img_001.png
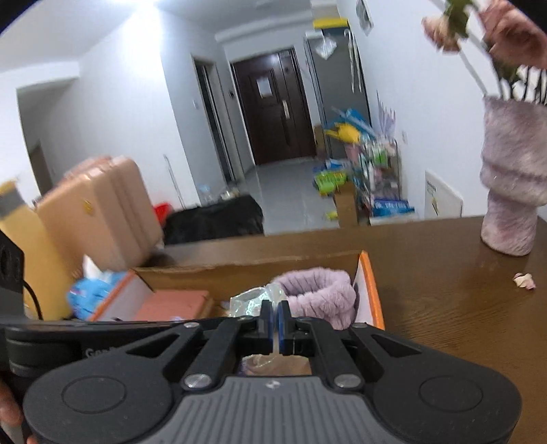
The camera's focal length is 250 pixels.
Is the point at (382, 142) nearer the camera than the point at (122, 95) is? Yes.
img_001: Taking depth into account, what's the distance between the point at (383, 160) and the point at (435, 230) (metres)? Somewhere around 1.44 meters.
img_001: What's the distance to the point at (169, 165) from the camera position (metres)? It's roughly 2.53 meters from the lens.
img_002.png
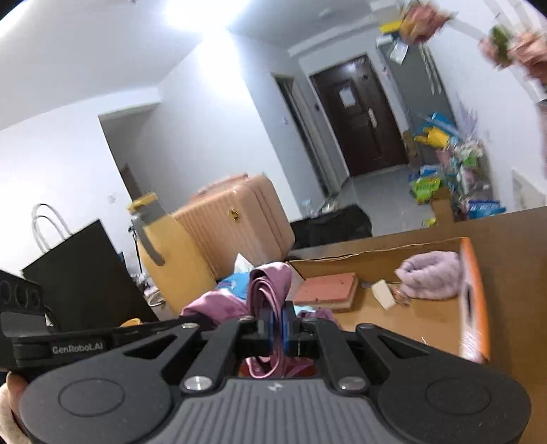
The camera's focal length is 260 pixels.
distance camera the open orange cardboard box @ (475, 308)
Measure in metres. 0.21 meters or so.
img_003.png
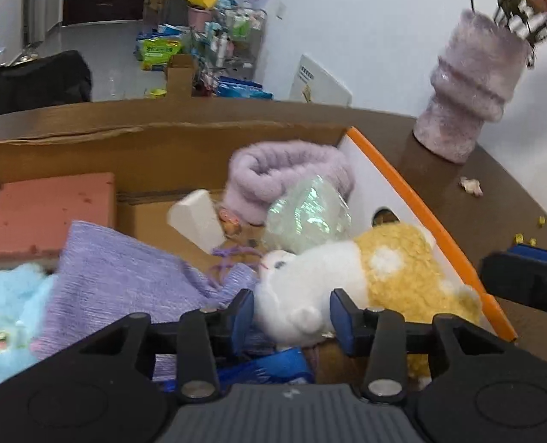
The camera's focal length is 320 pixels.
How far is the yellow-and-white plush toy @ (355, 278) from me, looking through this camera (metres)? Maybe 0.16 meters.
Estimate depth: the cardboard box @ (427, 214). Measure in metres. 0.20 meters or so.
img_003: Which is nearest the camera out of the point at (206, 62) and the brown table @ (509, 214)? Closer: the brown table @ (509, 214)
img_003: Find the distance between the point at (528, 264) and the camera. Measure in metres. Its depth is about 0.09 meters.
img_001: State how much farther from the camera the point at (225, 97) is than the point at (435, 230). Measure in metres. The gap is 3.22 meters.
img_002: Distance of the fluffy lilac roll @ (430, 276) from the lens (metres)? That's 0.31 meters.
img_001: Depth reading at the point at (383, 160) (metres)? That's 1.61 meters.
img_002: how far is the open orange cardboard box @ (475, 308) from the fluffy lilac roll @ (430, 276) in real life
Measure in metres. Roughly 0.10 meters.
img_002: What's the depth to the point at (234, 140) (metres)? It's about 2.96 meters away.
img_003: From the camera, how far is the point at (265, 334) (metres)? Approximately 0.15 meters.
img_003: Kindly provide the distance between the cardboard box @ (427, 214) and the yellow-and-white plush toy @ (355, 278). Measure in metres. It comes to 0.09 meters.
